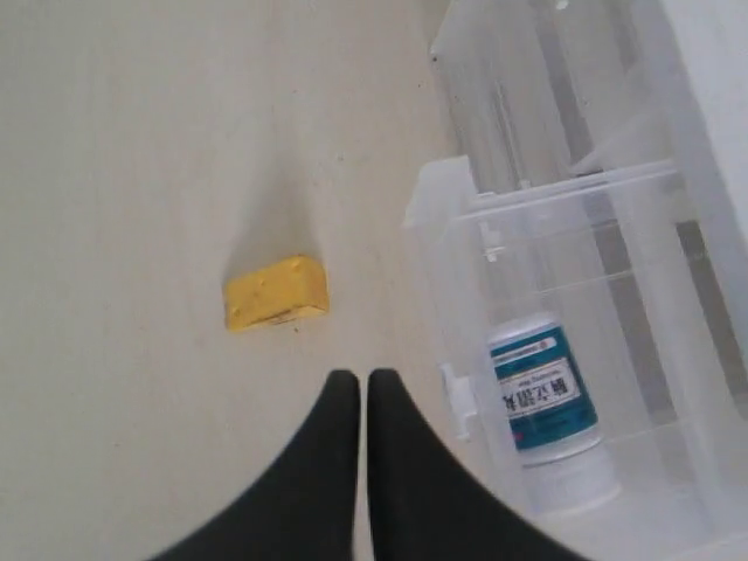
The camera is 404 mm above the tabletop.
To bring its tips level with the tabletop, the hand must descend 281 mm.
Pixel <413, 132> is 0 mm above the tabletop.
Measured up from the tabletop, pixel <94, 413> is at 0 mm.
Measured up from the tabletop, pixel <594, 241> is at 138 mm.
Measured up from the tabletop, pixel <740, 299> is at 226 mm.
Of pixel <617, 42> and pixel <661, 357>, pixel <617, 42> is higher.
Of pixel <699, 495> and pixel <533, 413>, pixel <533, 413> is higher.
